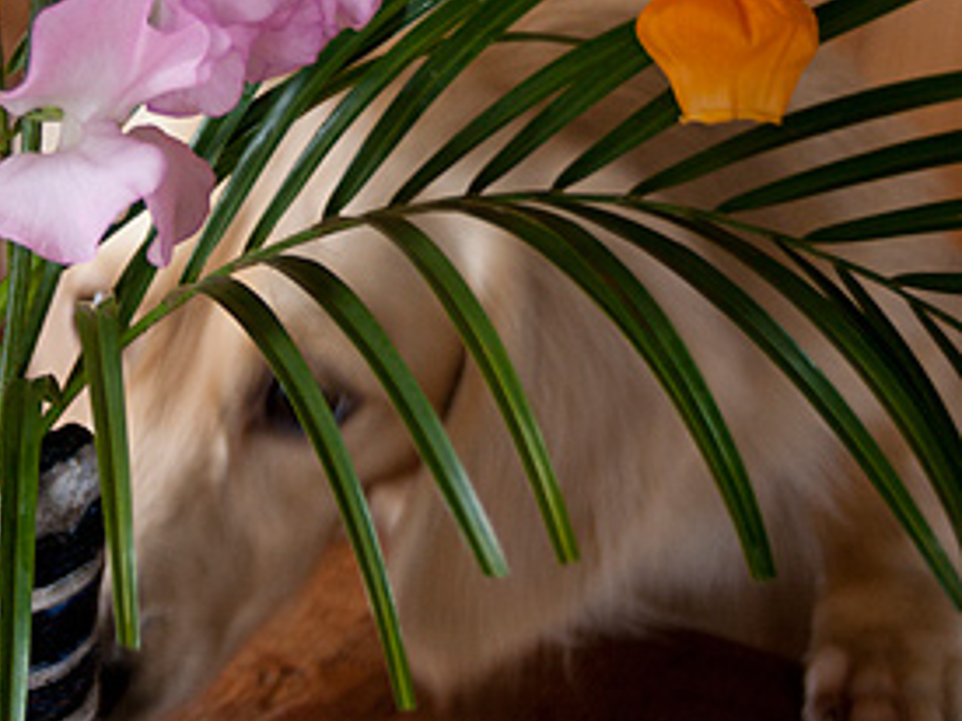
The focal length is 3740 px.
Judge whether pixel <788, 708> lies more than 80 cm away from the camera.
yep
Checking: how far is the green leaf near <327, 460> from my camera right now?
Approximately 84.5 cm.
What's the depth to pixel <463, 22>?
92.6 cm or so.
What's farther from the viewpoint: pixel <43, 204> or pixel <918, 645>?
It's pixel <918, 645>.
